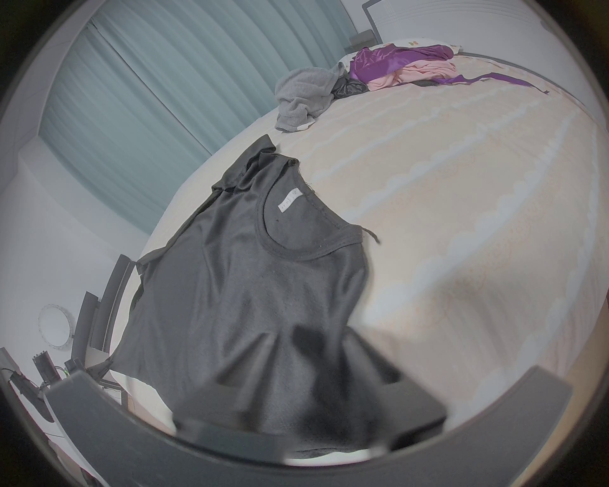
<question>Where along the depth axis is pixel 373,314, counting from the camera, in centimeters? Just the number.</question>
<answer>8.7</answer>
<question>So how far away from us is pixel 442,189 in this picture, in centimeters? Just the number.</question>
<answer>10.1</answer>
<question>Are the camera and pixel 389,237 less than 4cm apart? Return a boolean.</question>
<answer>False</answer>
